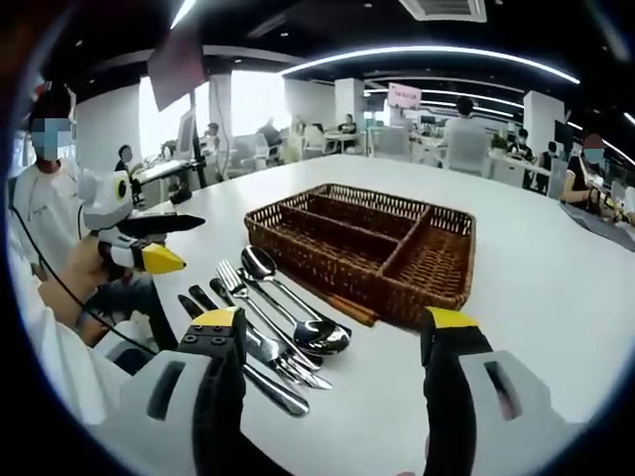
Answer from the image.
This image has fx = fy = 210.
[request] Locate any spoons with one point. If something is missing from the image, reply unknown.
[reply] x=321, y=338
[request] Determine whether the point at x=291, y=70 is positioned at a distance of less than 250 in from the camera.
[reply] yep
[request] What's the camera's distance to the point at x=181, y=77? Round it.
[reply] 22 in
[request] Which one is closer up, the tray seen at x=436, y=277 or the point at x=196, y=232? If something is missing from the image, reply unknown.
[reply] the tray seen at x=436, y=277
